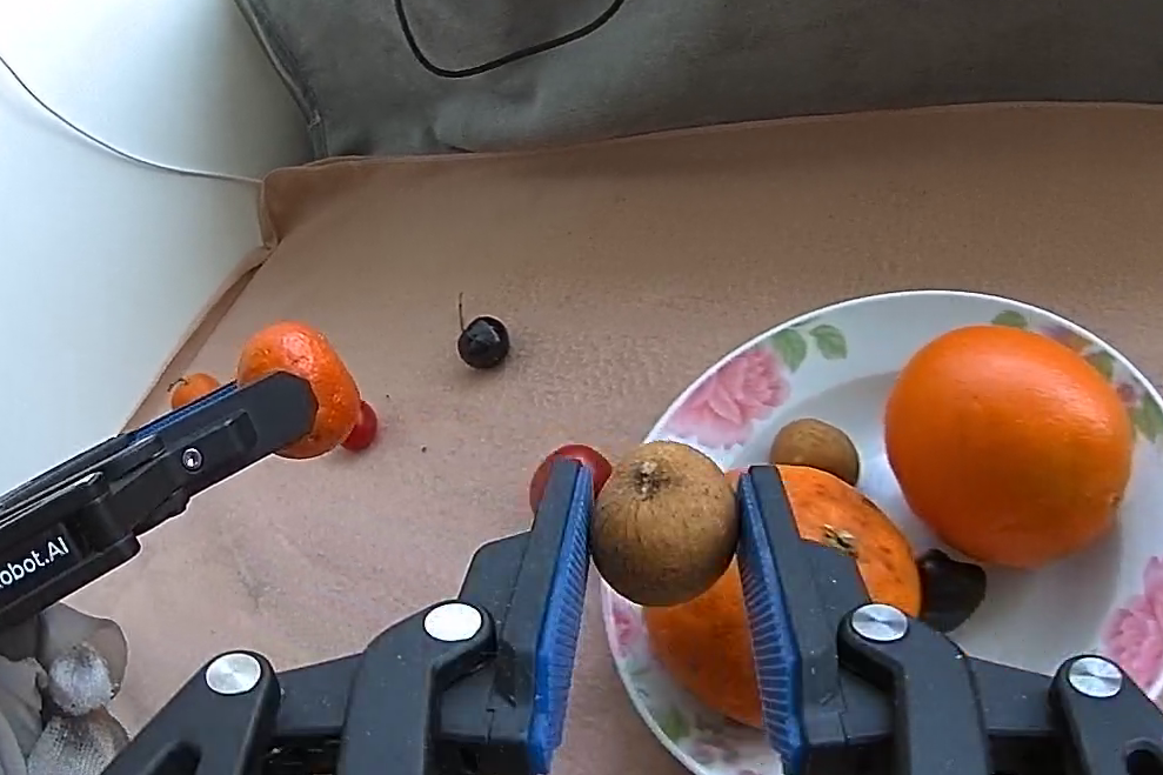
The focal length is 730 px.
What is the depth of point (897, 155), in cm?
34.2
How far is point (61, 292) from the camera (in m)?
0.363
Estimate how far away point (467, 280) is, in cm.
39.6
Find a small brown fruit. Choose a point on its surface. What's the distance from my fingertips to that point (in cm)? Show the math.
Where the fingertips would meet: at (660, 502), depth ≈ 12.9 cm
Small brown fruit: at (664, 527), depth ≈ 10.6 cm
Forward = object depth - fingertip depth = 10.6 - 12.9 = -2.3 cm
Right of the fingertips ≈ 0.0 cm
Down from the fingertips ≈ -0.3 cm
Straight-line distance = √(forward² + right² + down²) = √((-2.3)² + 0.0² + (-0.3)²) = 2.3 cm
